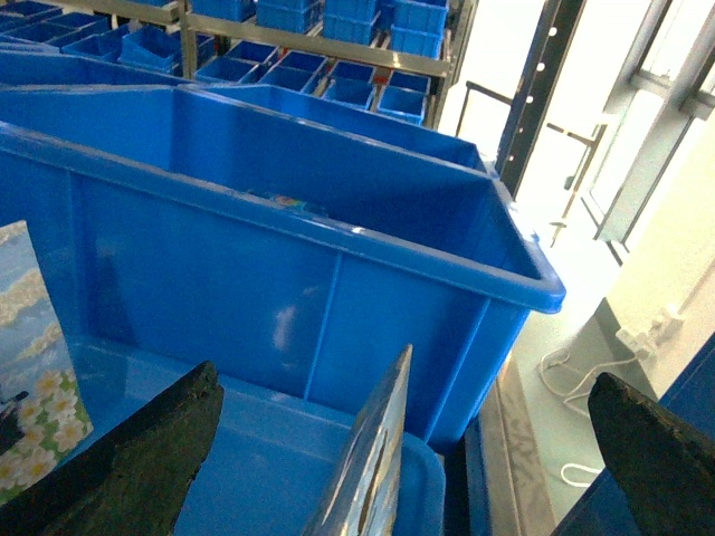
Prompt: Note to self: check how much farther the spot at x=101, y=255 is from the camera than the spot at x=104, y=450. Answer in a sentence.
Response: Along the optical axis, the spot at x=101, y=255 is offset behind the spot at x=104, y=450 by 23.9 centimeters.

